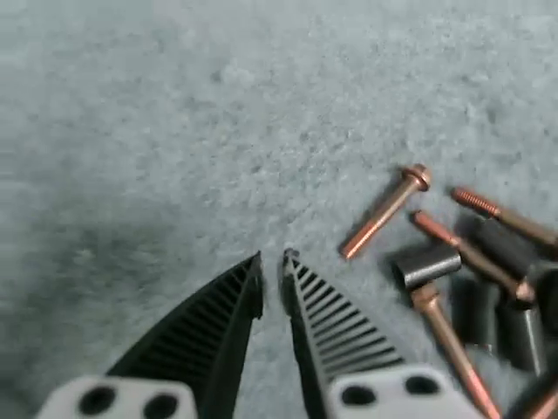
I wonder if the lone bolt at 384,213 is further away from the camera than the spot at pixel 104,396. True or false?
True.
